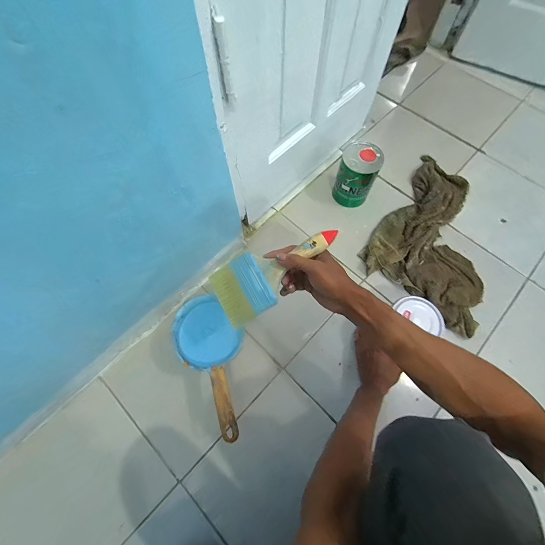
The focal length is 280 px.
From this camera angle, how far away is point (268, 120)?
1.734ft

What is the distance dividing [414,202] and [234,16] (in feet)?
2.057

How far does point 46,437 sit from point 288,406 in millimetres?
494

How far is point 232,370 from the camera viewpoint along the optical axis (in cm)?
63.3

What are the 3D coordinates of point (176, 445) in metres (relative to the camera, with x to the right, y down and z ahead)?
(-0.199, 0.356, 0.574)

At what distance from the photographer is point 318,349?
63.9 centimetres

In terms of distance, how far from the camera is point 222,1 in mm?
317

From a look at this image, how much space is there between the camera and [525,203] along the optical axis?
76.0cm

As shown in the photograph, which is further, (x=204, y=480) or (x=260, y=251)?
(x=260, y=251)

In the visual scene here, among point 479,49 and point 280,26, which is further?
point 479,49

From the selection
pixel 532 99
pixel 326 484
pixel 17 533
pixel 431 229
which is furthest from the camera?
pixel 532 99

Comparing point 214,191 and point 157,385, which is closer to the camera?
point 214,191

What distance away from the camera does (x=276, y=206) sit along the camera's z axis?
0.785 m

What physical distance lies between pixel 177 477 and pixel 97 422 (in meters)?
0.237

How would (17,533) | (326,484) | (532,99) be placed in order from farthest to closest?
(532,99), (17,533), (326,484)

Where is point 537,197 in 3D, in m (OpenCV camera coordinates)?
(0.739, -0.209, 0.774)

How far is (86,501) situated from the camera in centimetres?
56.1

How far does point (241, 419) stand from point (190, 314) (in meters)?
0.258

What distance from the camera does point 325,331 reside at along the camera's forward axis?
648mm

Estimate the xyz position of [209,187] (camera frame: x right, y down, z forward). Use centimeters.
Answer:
(-11.2, -15.2, 49.6)

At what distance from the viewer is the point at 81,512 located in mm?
549

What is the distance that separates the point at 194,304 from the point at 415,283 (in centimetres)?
51.6

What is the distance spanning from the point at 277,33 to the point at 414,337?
47.4 centimetres
